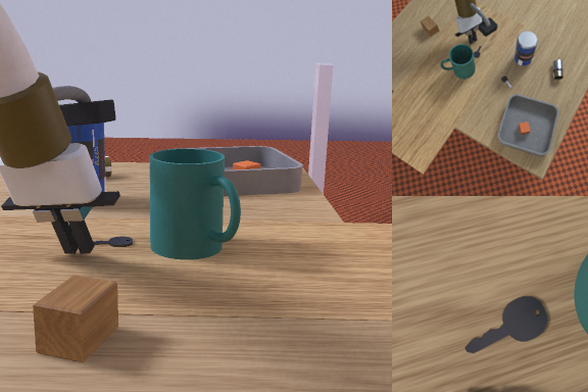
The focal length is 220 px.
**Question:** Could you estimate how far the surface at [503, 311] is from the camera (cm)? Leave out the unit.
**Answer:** 12.5

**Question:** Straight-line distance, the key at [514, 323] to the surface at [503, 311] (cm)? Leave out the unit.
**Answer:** 1.0

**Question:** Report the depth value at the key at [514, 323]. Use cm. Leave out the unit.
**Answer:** 12.6

